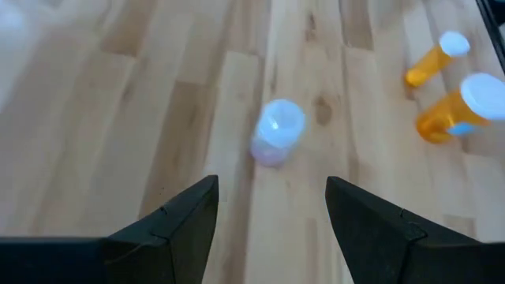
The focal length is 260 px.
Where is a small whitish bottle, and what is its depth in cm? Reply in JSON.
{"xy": [281, 123], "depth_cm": 18.5}
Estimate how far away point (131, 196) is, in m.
0.203
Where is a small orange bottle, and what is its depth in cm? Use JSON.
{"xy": [465, 111], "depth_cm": 22.2}
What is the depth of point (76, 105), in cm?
22.5
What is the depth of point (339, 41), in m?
0.311
